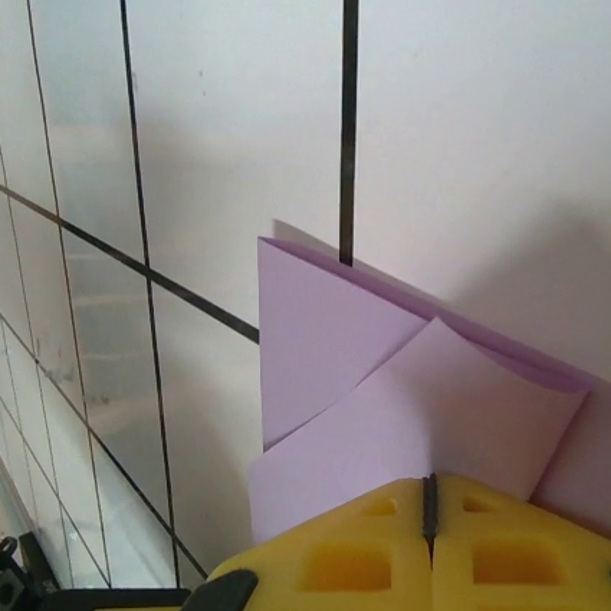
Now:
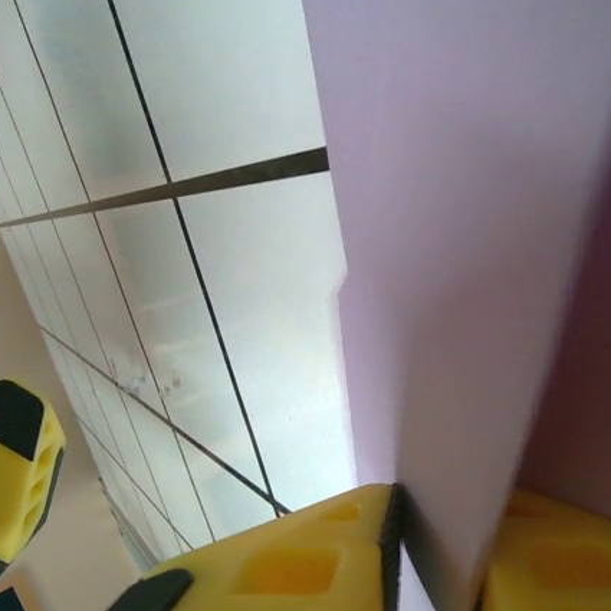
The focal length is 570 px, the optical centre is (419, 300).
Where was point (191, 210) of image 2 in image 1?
[160, 300]
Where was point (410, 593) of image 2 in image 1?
out of view
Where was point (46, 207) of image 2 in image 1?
[6, 185]
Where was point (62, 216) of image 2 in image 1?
[23, 205]
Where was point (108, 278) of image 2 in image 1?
[58, 282]
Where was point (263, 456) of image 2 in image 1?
[172, 496]
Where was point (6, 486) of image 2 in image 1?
out of view
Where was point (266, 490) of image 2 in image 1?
[167, 521]
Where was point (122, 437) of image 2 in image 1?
[27, 403]
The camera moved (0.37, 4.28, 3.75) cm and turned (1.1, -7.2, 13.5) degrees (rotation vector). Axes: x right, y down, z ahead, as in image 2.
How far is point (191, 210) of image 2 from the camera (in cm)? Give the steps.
Same point in image 1: (160, 300)
Lens distortion: small
Without the rotation = (160, 300) rotated by (-1.1, 7.2, -13.5) degrees = (249, 360)
Shift in y = 360 - 210 = 150 px
Pixels from centre = 360 - 300 = 60 px
Depth = (focal length × move down - pixels from centre × move ahead) / shift = (570 × 4.28 - 60 × 3.75) / 150 = (2439.6 - 225) / 150 = 2214.6 / 150 = 14.8 cm
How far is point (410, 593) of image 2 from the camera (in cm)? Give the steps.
Same point in image 1: out of view, so can't triangulate
Estimated depth ≈ 9.1 cm
